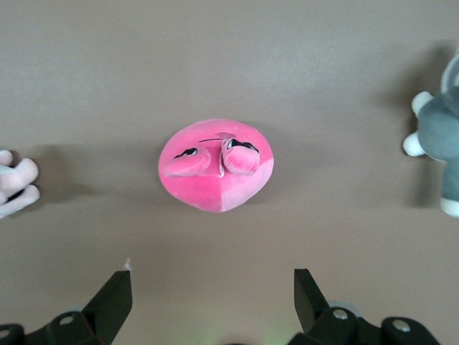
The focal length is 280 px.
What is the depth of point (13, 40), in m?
0.502
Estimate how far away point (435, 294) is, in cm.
57.2
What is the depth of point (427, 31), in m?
0.461
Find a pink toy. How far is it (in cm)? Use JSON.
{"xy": [217, 162], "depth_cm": 37.3}
